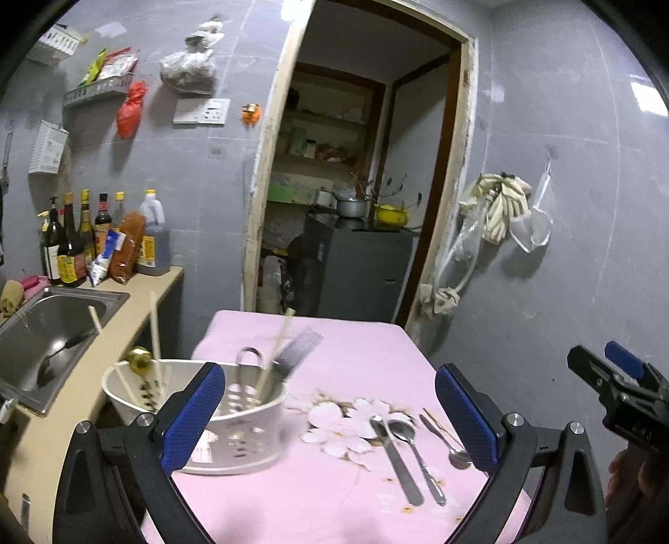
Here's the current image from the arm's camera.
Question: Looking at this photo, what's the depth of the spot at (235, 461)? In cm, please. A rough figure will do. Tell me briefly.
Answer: The z-distance from the camera to the spot at (235, 461) is 22cm.

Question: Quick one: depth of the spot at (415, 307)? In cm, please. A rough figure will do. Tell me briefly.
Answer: The camera is separated from the spot at (415, 307) by 108cm.

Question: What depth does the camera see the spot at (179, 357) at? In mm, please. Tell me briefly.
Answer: The z-distance from the camera to the spot at (179, 357) is 861mm.

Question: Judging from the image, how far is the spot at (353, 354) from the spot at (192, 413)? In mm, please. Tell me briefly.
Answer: The straight-line distance between the spot at (353, 354) and the spot at (192, 413) is 455mm.

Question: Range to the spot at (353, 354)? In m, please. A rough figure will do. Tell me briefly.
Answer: Seen from the camera, the spot at (353, 354) lies at a depth of 0.51m.

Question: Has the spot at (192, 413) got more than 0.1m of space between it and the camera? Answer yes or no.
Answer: no

